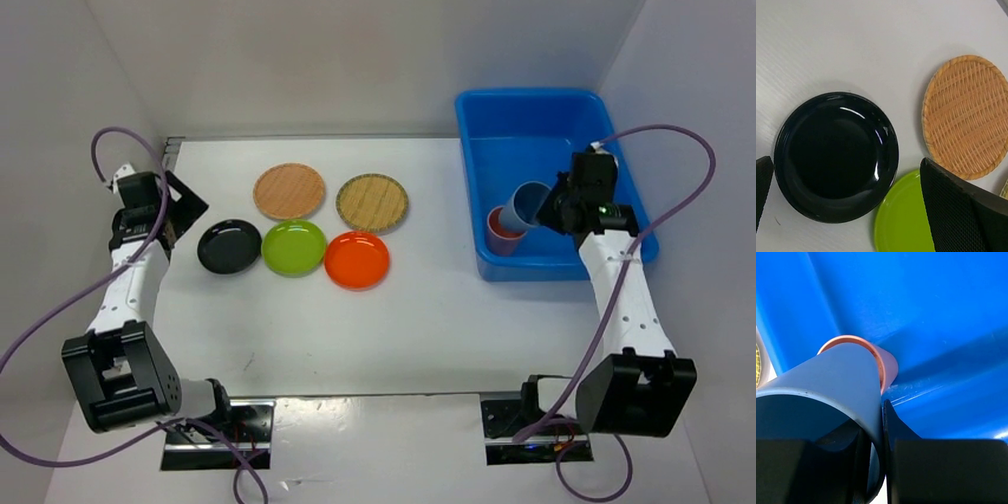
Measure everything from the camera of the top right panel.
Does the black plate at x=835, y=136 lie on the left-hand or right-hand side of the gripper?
left

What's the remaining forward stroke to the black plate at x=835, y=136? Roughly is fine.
0.10 meters

